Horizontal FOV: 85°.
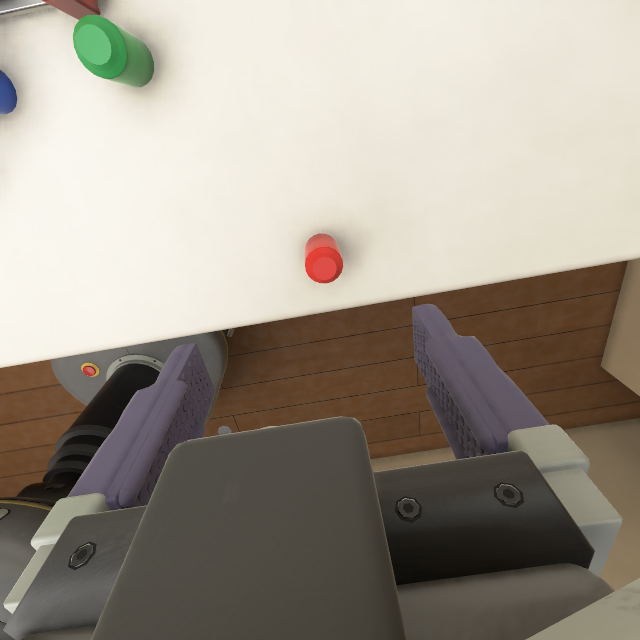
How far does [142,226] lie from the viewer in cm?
34.7

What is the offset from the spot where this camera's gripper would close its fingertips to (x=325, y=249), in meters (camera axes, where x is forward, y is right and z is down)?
(0.156, 0.010, -0.078)

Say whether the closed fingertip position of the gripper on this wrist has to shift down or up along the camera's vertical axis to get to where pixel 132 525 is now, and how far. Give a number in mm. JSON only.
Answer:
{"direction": "down", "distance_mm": 27}

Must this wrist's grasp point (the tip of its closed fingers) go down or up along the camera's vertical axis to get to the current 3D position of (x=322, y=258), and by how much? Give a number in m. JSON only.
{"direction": "up", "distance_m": 0.069}

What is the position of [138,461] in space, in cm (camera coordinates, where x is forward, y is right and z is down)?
(9.7, -5.1, 4.0)

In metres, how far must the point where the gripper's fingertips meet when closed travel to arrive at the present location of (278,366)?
1.169

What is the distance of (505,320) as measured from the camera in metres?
1.256

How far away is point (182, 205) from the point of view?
1.114 feet

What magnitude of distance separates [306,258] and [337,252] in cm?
2.9

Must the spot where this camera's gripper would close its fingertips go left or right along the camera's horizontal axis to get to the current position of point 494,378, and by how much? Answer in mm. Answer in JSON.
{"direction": "right", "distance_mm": 56}

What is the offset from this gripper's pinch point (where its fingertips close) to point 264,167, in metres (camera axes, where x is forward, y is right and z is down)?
(0.169, -0.047, -0.158)

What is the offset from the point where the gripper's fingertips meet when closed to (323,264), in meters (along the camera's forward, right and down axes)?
(0.156, 0.008, -0.064)

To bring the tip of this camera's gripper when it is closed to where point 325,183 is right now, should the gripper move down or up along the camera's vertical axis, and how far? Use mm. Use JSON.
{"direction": "up", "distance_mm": 146}

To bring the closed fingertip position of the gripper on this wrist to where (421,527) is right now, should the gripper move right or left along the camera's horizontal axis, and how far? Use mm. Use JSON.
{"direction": "right", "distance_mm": 23}

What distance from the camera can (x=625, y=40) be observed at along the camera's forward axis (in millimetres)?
294

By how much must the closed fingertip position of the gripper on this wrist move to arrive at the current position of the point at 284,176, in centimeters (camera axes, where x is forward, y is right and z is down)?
(17.4, -2.9, -15.1)

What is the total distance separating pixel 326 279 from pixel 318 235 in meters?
0.059

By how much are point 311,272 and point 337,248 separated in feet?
0.122

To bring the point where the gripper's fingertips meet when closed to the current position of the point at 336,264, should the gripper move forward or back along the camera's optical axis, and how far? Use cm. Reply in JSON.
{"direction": "forward", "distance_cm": 15.7}

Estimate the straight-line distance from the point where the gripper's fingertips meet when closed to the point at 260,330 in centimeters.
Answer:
109.2
